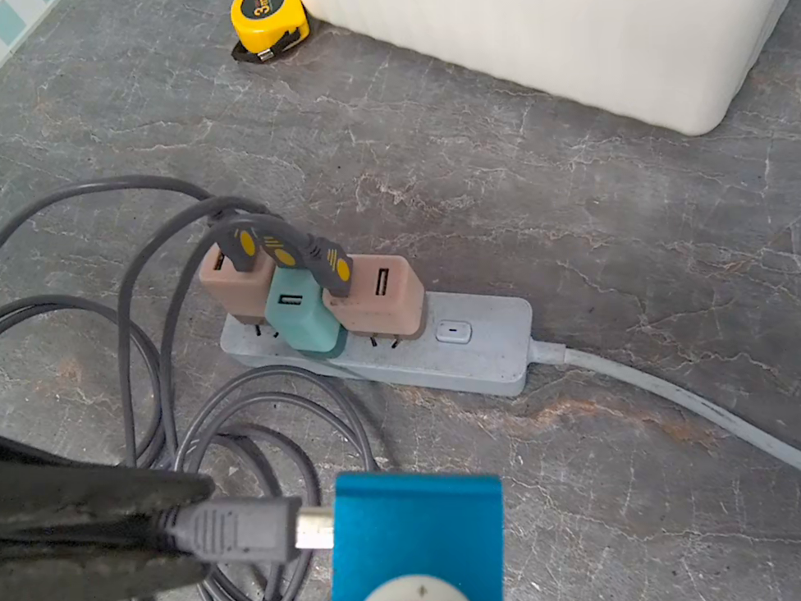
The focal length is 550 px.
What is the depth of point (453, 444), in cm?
29.4
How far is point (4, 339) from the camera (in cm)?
40.1
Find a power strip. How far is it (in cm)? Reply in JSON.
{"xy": [470, 347], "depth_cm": 28.0}
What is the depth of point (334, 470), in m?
0.305
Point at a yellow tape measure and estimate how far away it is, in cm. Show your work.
Location: (267, 8)
Edges: (237, 33), (300, 1)
Apparent span = sqrt((300 - 237)^2 + (33 - 1)^2) = 71 px
Real span ≈ 5.2 cm
Depth = focal length * real span / apparent span = 550 * 5.2 / 71 = 40.3 cm
